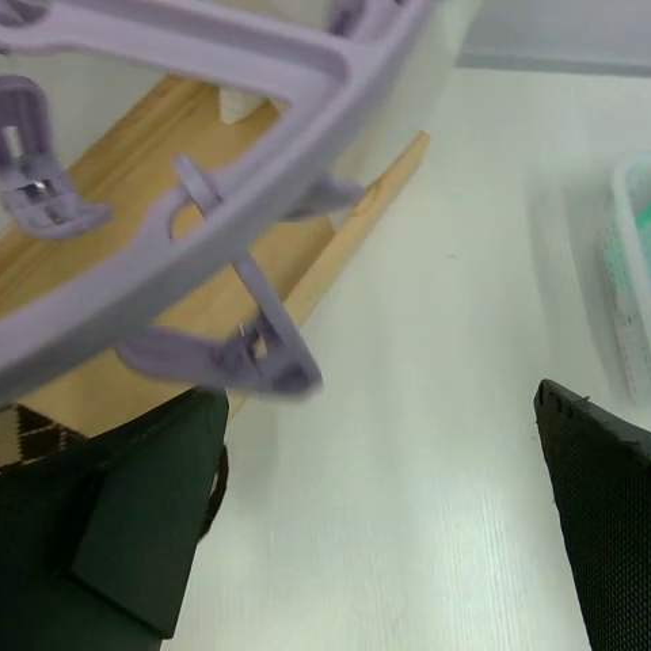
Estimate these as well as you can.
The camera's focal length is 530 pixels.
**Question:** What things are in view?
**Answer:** A purple plastic frame with clips, a wooden tray or box, part of a white basket, a brown checked item, a white surface and dark gripper fingers.

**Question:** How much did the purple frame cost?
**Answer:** The photo can't show what the purple frame cost.

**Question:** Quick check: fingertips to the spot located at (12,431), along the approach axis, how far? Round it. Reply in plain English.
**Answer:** Moving straight along its axis, the tool tip reaches the level of the spot located at (12,431) after 12 centimetres.

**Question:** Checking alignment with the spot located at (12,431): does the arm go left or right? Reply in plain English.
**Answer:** From the hand's current position, the spot located at (12,431) is to the left.

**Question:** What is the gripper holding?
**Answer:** Nothing is visible between its open jaws.

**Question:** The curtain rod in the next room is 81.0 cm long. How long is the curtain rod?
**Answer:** 81.0 cm

